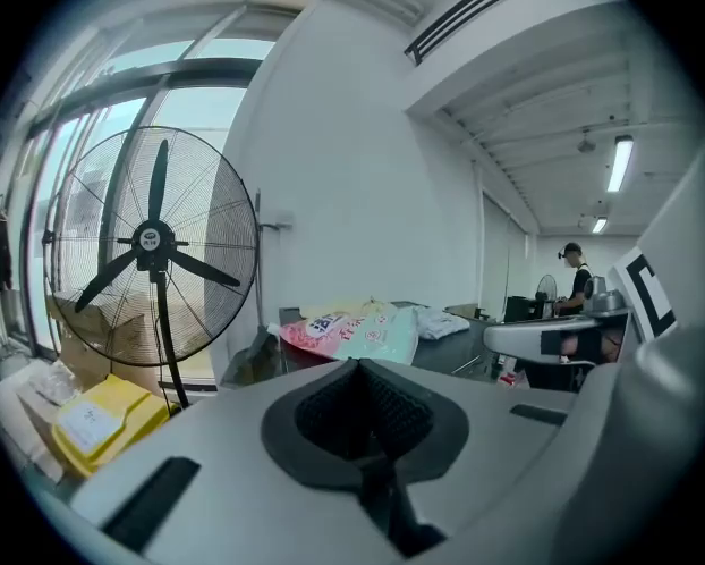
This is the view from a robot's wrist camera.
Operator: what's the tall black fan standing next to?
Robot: the big windows
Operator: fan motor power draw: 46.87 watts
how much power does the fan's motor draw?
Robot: the fan's motor draws 46.87 watts.
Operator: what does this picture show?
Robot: a fisheye view of a white-walled room with a big black fan by the windows, some plastic packaging on a dark surface, and a person in a cap working in the background.
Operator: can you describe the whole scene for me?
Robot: it's a bright indoor workspace with white walls, tall windows on the left and lit ceiling lights on the right. a large black fan stands near the windows with cardboard and a yellow object below it, and colourful plastic packaging lies on a dark surface in the middle. grey and black gripper parts fill the foreground, and a person wearing a cap stands at the back right.
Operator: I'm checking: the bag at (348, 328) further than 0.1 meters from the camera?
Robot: yep
